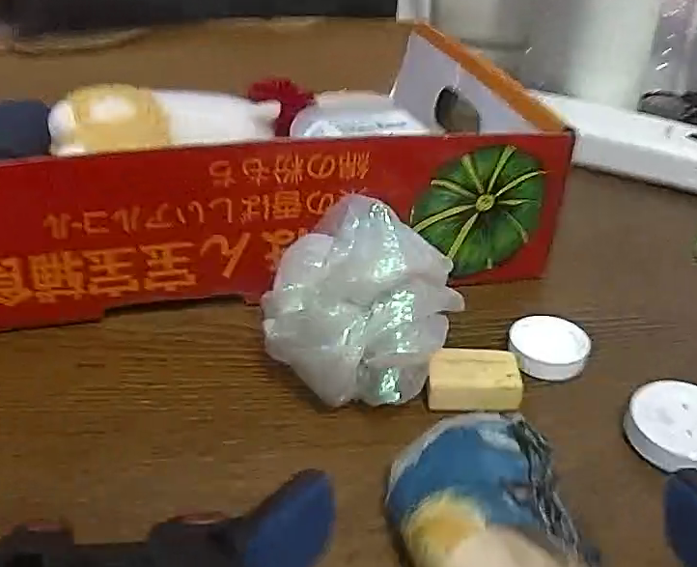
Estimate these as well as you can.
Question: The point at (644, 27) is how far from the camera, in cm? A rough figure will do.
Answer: 45

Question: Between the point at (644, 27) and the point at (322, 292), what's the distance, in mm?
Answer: 368

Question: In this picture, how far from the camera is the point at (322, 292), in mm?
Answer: 215

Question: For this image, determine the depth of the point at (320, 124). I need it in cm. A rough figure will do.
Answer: 34

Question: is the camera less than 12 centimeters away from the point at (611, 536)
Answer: nope

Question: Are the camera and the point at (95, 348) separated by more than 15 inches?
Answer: nope

